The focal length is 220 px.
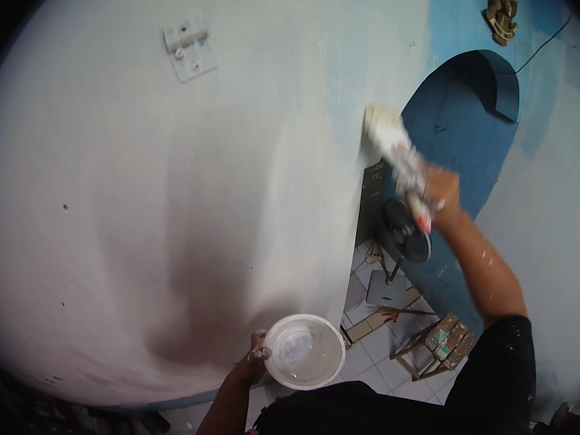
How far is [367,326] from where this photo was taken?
1697mm

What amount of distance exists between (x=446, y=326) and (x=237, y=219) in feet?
4.526

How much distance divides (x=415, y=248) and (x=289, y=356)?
0.983 metres

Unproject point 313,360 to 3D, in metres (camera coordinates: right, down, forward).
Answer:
(0.050, 0.333, 0.443)

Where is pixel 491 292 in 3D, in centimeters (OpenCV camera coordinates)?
(29.5, 10.8, 21.4)

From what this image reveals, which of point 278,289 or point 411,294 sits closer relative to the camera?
point 278,289

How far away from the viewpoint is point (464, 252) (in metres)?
0.246

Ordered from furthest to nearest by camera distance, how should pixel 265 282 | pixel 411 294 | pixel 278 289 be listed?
pixel 411 294 → pixel 278 289 → pixel 265 282

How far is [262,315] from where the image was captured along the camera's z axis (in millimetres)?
538

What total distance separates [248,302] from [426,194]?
40.9 cm

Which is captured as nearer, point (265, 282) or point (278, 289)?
point (265, 282)

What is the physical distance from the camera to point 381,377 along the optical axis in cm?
130.2

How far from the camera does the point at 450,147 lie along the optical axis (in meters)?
1.053

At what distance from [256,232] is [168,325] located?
300mm

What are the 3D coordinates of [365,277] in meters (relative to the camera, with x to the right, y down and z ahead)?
(0.717, 0.576, 2.001)

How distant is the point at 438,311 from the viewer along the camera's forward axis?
5.314ft

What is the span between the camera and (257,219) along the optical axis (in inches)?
12.67

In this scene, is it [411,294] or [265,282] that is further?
[411,294]

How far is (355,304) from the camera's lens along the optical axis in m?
1.873

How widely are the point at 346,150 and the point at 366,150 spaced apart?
36 millimetres

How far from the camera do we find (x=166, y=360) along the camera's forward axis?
528mm

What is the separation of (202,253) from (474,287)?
16.57 inches

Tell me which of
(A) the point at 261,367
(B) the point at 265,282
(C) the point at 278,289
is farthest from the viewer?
(C) the point at 278,289
